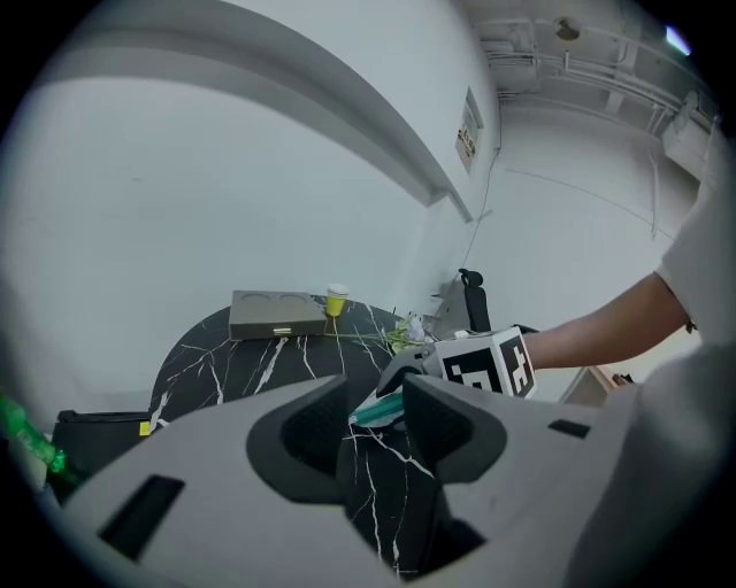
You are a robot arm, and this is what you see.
The image puts the spot at pixel column 271, row 227 at a depth of 498mm.
The vector from the spot at pixel column 271, row 227 to the spot at pixel column 419, row 157 has a length of 779mm.
The image puts the spot at pixel column 419, row 157 at a depth of 740mm.
The distance between the camera and the spot at pixel column 392, row 306 comes out to 1288mm.
